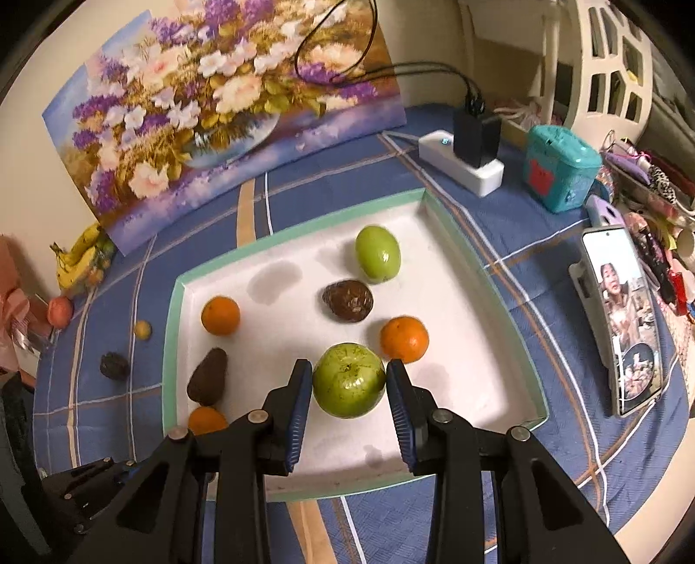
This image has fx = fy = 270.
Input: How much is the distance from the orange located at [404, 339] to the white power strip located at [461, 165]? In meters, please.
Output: Somewhere around 0.218 meters.
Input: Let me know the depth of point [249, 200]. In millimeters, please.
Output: Somewhere near 342 millimeters.
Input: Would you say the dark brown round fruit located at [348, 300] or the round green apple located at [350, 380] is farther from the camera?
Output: That's the dark brown round fruit.
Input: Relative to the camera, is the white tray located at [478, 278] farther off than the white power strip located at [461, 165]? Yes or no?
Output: no
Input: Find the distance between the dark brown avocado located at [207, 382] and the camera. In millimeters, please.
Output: About 189 millimeters.
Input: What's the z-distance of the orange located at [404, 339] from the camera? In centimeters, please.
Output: Somewhere near 17.1 centimeters.
